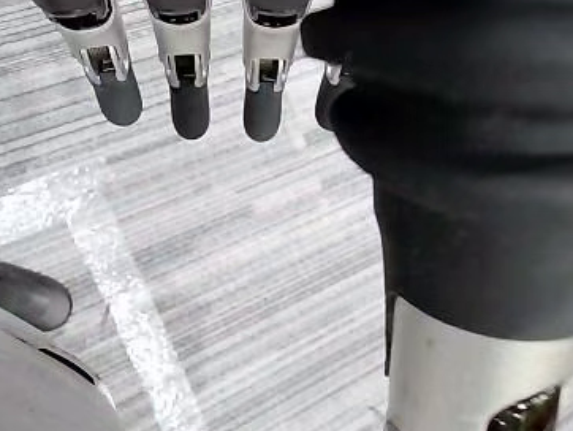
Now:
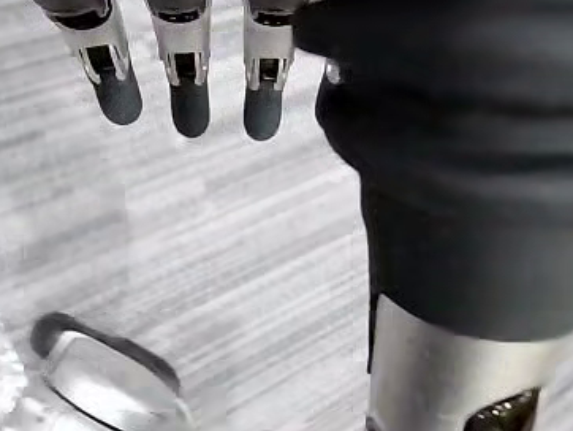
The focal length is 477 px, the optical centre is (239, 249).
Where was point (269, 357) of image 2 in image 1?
[372, 341]
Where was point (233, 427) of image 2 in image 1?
[343, 402]
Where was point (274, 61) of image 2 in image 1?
on the gripper
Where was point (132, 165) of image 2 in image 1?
[261, 164]
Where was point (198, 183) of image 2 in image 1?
[315, 181]
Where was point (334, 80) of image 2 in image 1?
on the gripper
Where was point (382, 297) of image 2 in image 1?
on the gripper
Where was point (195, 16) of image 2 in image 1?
on the gripper
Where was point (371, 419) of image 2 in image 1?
on the gripper
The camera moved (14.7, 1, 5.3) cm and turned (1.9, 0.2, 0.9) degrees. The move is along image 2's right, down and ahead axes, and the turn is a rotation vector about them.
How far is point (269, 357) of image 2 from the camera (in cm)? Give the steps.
Match in image 1: (372, 341)
Lens distortion: small
Without the rotation = (372, 341) rotated by (-1.9, -0.2, -0.9) degrees = (373, 355)
Parallax in x = 373 − 269 = 104 px
Pixels from centre = 373 − 239 = 134 px
Depth = (focal length × move right − pixels from centre × move ahead) ÷ parallax = (477 × 14.7 − 134 × 5.3) ÷ 104 = (7011.9 − 710.2) ÷ 104 = 6301.7 ÷ 104 = 60.6 cm
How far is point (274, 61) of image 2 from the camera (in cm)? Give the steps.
Match in image 1: it moves with the camera, so can't triangulate
Depth by eye ≈ 15.9 cm
